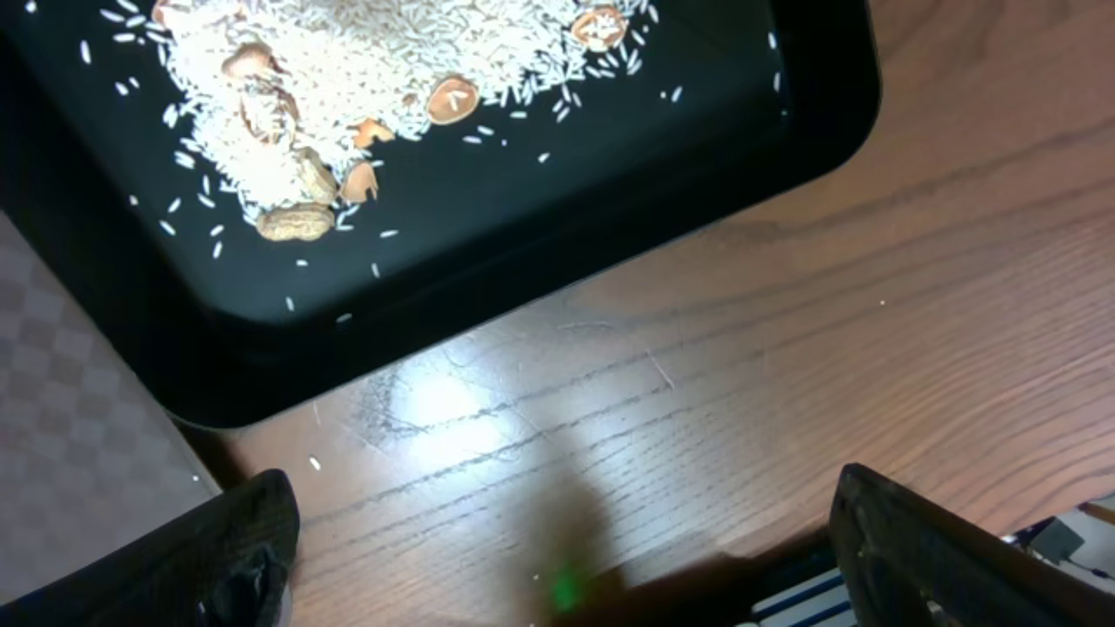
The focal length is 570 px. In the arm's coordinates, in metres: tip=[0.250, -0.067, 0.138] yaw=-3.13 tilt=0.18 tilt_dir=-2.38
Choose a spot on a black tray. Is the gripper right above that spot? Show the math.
Black tray: at (513, 225)
Spot straight below the gripper: (510, 314)
Gap right in the image ≈ 0.003 m
Gap up in the image ≈ 0.027 m
Image right, in the arm's axes = (cos(yaw), sin(yaw)) = (cos(-3.13), sin(-3.13)) = (-1.000, -0.012)
Image up, in the arm's axes = (-sin(yaw), cos(yaw)) = (0.012, -1.000)
Move = gap right · image right + gap up · image up = 0.003 · (-1.000, -0.012) + 0.027 · (0.012, -1.000) = (-0.003, -0.027) m
Target = tip + move = (0.250, -0.067) + (-0.003, -0.027) = (0.247, -0.094) m
Length of the move = √((-0.003)² + (-0.027)²) = 0.027 m
Lined up (within 0.02 m)? 0.027 ≥ 0.02, so no
